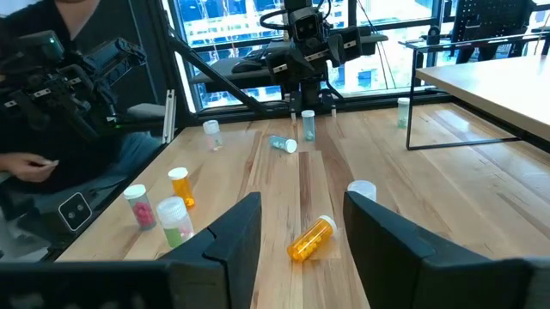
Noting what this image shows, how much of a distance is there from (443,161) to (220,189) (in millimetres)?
376

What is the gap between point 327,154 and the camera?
535mm

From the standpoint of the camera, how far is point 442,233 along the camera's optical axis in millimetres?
323

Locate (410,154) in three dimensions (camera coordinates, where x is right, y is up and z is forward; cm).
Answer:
(23.5, 0.2, 50.3)

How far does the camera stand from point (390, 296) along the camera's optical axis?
72 mm

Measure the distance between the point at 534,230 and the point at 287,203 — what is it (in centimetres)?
29.3

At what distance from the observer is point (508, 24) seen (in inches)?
78.39

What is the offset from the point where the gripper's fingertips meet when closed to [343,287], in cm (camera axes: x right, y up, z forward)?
(5.1, -11.2, 16.4)

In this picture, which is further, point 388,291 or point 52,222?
point 52,222

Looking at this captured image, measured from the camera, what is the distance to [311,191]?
1.411 ft

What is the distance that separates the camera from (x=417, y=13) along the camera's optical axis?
3.19m

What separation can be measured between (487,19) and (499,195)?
225.3 cm

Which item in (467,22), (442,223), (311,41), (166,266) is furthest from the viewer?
(467,22)

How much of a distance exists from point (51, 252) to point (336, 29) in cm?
60.3

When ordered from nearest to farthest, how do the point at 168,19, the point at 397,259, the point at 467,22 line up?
the point at 397,259 < the point at 168,19 < the point at 467,22

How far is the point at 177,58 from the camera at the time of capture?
71.6cm

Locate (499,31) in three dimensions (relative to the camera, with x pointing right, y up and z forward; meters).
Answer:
(1.599, 0.908, 2.013)

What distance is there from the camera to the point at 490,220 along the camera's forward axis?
0.33m

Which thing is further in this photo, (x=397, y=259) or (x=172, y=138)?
(x=172, y=138)

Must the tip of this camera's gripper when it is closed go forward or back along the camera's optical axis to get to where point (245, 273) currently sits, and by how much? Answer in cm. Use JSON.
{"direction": "back", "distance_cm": 3.3}

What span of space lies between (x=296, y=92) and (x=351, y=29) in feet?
0.90

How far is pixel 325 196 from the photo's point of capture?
0.41 metres

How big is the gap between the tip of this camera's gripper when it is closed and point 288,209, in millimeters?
293

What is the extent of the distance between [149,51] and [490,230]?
794 mm

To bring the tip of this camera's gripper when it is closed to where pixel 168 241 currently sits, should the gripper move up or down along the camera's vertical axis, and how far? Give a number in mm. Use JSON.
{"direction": "down", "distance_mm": 88}

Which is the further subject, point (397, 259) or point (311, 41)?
point (311, 41)

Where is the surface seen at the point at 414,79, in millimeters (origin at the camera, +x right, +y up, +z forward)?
(227, 129, 470)
